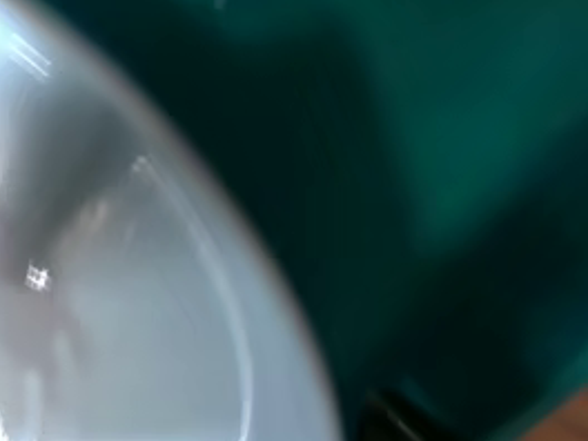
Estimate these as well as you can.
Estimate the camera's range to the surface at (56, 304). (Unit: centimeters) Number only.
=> 10.5
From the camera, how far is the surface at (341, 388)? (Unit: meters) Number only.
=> 0.120
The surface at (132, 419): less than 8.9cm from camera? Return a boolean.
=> False
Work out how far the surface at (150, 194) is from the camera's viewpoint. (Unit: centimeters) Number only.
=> 9.6
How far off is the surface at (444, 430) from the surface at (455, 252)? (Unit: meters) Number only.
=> 0.029
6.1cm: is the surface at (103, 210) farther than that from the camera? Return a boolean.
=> True
